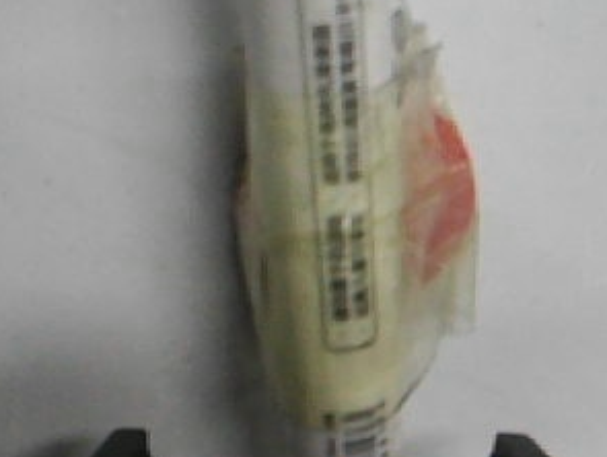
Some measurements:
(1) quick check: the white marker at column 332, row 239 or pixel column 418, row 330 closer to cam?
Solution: white marker at column 332, row 239
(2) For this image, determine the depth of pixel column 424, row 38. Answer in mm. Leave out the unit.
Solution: 123
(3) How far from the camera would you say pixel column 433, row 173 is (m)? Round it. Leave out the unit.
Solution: 0.12
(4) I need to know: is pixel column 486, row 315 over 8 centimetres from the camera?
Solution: Yes.
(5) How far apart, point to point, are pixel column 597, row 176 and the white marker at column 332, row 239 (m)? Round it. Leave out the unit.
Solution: 0.05
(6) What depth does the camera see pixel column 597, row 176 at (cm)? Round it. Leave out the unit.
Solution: 14
